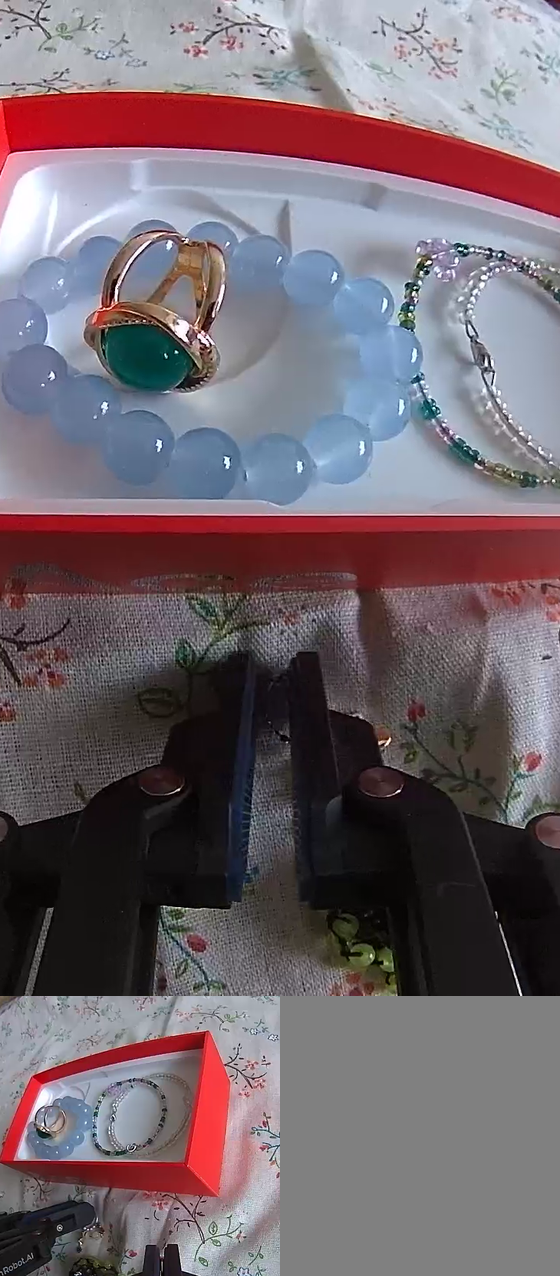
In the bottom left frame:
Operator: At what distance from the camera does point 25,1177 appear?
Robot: 10.5 inches
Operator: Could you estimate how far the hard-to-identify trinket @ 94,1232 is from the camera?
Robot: 7.9 inches
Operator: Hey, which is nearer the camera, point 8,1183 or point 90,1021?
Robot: point 8,1183
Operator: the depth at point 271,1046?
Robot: 7.9 inches
